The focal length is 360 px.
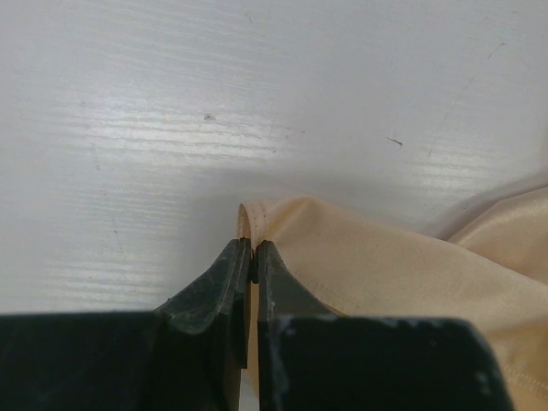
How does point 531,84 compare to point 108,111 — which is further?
point 531,84

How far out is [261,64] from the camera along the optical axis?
0.164m

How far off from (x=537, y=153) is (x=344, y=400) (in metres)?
0.209

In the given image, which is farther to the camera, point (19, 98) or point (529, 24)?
point (529, 24)

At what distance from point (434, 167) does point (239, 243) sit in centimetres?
10.8

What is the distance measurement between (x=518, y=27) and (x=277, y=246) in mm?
162

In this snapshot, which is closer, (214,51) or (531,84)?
(214,51)

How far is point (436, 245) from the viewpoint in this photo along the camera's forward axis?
17.1cm

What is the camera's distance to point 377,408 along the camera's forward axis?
1.12 inches

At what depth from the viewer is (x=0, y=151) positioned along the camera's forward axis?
15.2 cm

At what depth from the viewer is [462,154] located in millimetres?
180

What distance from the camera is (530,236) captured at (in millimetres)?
184

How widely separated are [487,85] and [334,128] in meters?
0.082

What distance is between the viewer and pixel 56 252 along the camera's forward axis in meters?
0.158

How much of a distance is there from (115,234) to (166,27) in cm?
9.5

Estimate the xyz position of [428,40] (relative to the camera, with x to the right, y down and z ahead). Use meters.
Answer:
(0.075, -0.080, 0.173)

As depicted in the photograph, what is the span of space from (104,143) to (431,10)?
16.6 cm

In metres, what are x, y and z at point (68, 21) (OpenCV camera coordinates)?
(-0.088, -0.079, 0.151)

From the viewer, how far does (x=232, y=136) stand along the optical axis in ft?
0.539

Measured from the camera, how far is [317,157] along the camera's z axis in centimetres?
17.1

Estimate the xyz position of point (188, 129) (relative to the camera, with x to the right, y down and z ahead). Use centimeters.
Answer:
(-3.9, -3.4, 16.1)
